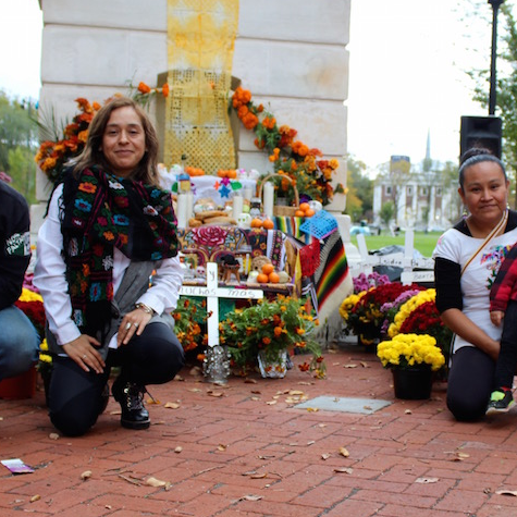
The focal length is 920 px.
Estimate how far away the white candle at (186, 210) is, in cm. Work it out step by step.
Edge pixels: (186, 192), (183, 228)
True span: about 30.9 cm
Apparent span = sqrt((186 - 183)^2 + (228 - 192)^2) = 36 px
Depth = focal length * true span / apparent span = 920 * 30.9 / 36 = 789.7 cm
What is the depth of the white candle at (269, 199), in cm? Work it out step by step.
Edge pixels: (268, 181), (267, 218)
True span: about 32.4 cm
Apparent span = sqrt((268 - 267)^2 + (218 - 181)^2) = 37 px
Depth = focal length * true span / apparent span = 920 * 32.4 / 37 = 805.6 cm
